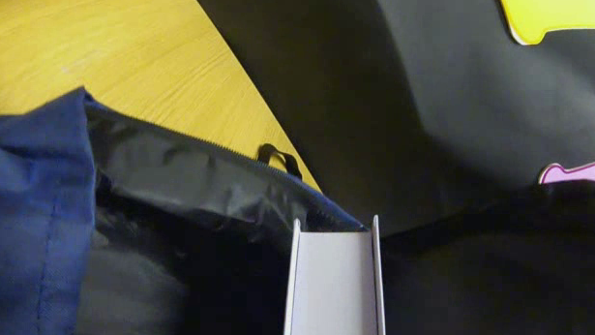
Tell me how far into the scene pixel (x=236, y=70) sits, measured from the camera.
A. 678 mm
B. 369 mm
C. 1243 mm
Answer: B.
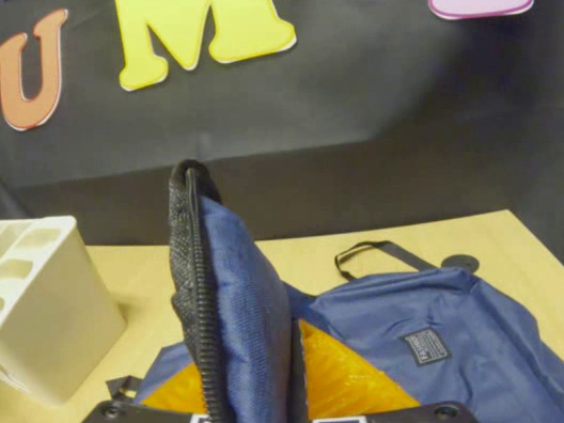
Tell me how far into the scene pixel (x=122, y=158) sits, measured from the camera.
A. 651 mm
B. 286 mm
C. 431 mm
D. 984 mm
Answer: A.
